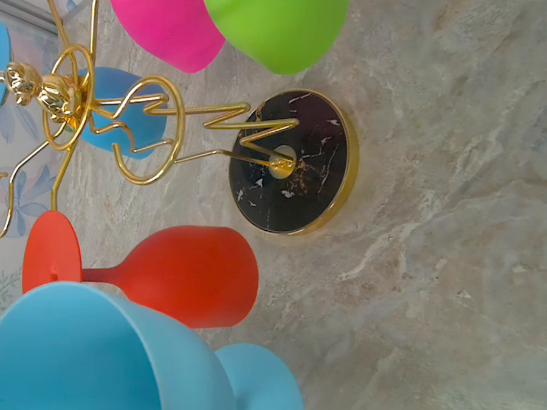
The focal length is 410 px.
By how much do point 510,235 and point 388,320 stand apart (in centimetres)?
12.1

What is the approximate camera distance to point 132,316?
11.2 centimetres

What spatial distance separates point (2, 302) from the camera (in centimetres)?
72.7

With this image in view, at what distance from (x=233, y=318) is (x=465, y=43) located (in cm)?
31.1

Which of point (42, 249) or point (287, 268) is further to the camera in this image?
point (287, 268)

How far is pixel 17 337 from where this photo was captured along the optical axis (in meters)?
0.134

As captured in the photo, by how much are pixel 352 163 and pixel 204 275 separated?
21.8 cm

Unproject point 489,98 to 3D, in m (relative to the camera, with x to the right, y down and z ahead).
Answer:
(0.177, -0.083, 0.412)

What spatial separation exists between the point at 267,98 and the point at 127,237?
31.7 centimetres

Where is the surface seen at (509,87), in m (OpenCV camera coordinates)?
(0.189, -0.089, 0.406)

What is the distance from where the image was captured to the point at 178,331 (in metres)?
0.132

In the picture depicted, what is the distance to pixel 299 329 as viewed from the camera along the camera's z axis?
476 millimetres

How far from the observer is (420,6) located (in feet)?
1.487

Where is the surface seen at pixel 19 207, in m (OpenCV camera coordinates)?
(-0.543, 0.003, 0.778)

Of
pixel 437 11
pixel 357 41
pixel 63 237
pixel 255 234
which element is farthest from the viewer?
pixel 255 234

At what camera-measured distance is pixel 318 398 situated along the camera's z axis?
455mm

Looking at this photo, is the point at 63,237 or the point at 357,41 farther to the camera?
the point at 357,41

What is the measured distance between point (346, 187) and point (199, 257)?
203mm

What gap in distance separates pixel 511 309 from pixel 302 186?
8.27 inches

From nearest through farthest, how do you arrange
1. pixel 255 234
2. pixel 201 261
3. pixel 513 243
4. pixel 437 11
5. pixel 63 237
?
1. pixel 63 237
2. pixel 201 261
3. pixel 513 243
4. pixel 437 11
5. pixel 255 234

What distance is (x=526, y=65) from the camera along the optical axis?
0.402 m

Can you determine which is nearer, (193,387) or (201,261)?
(193,387)

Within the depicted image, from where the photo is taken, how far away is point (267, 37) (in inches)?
11.74
